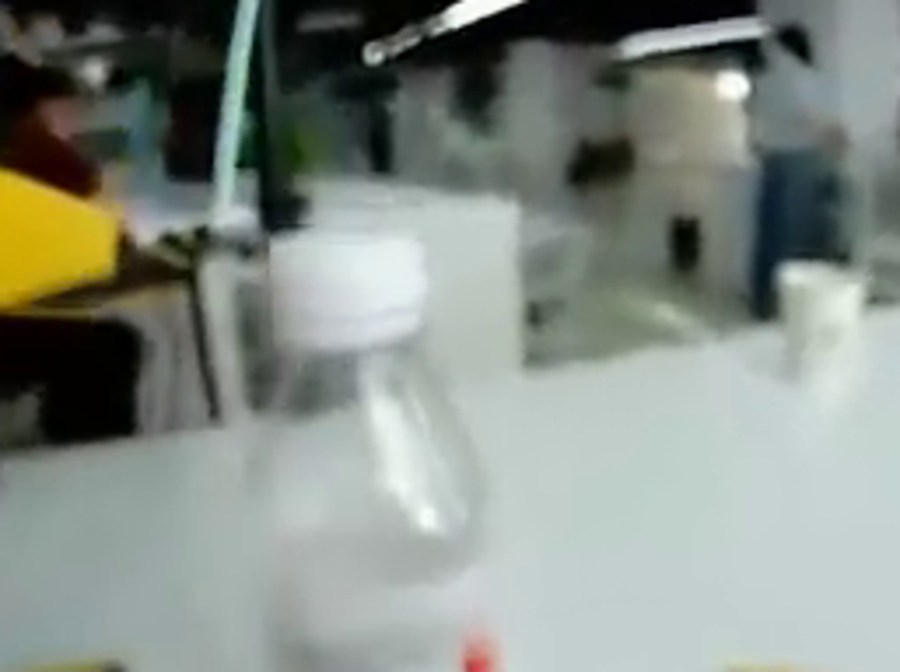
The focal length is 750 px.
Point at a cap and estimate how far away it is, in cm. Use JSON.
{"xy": [348, 285], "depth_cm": 14.3}
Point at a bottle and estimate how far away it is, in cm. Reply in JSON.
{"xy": [362, 474], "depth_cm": 14.9}
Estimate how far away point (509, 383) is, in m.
0.595
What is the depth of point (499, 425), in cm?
50.9
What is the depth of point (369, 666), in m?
0.153
